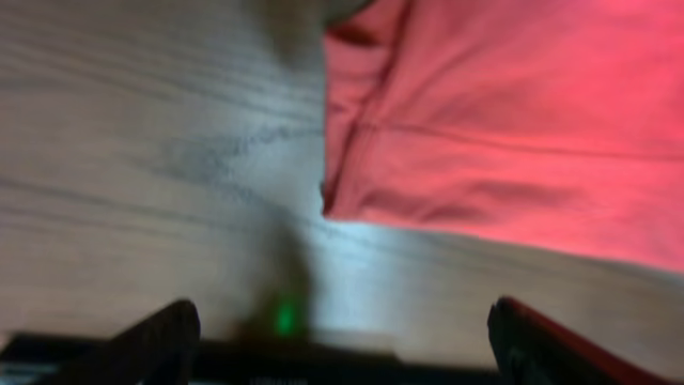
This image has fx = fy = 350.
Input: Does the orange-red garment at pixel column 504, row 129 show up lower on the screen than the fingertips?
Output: No.
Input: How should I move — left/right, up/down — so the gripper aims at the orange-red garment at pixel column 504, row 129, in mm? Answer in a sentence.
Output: Go 84mm right and 23mm up.
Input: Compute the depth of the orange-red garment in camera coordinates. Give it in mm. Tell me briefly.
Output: 179mm from the camera.
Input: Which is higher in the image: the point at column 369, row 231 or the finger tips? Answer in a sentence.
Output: In the image, the point at column 369, row 231 appears higher than the finger tips.
